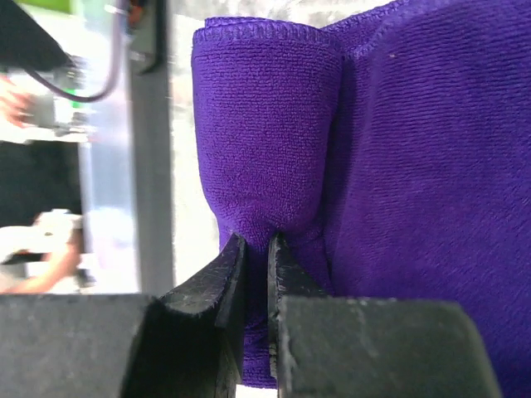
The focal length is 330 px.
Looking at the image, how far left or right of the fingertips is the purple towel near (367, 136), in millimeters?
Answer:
right by 40 millimeters
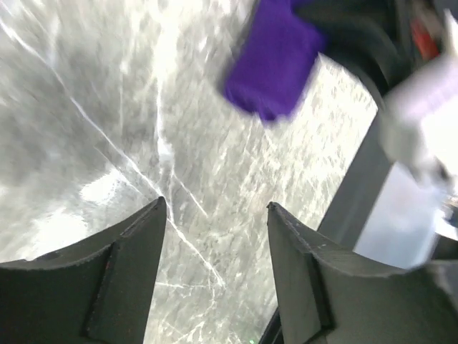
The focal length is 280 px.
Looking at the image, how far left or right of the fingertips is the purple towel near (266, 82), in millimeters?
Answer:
right by 34 millimeters
